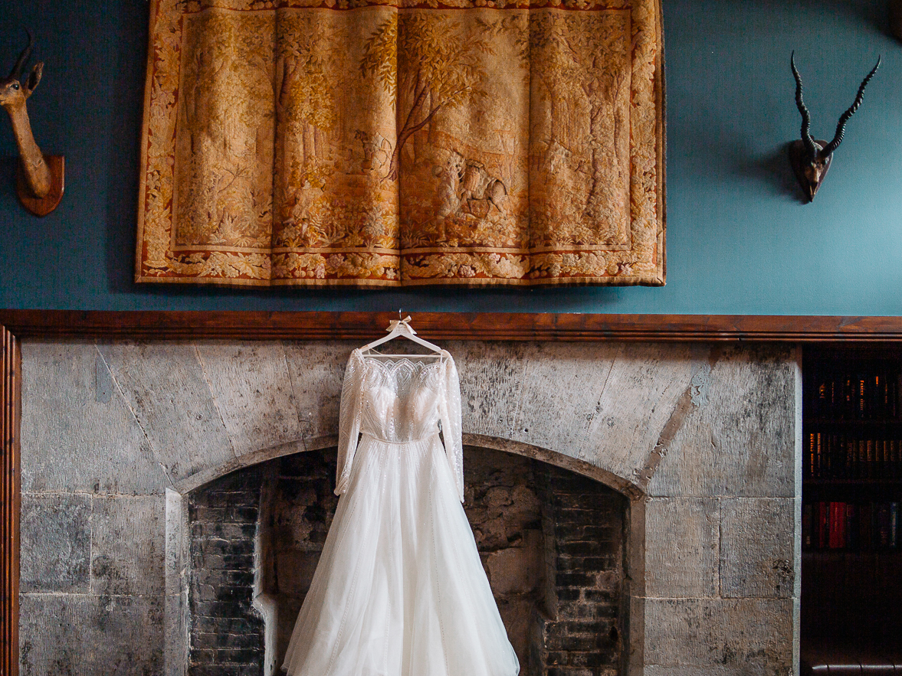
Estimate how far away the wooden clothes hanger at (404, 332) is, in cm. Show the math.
Edges: (357, 349), (445, 352)
True size: about 36.1 cm
Size in pixels = sqrt((445 - 357)^2 + (352 - 349)^2) = 88 px
Focal length: about 830 px
Depth = focal length * true size / size in pixels = 830 * 36.1 / 88 = 340.5 cm
